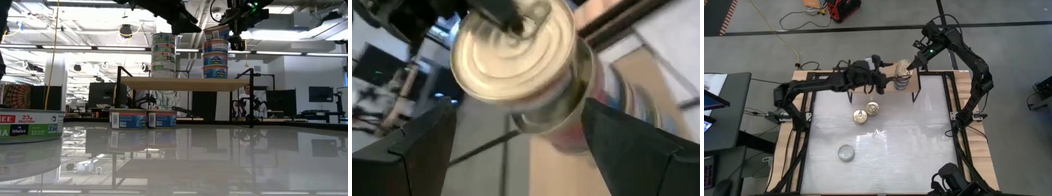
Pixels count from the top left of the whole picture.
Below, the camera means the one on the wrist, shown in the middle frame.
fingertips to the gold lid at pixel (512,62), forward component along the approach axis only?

Roughly 1.6 in ahead of the tips.

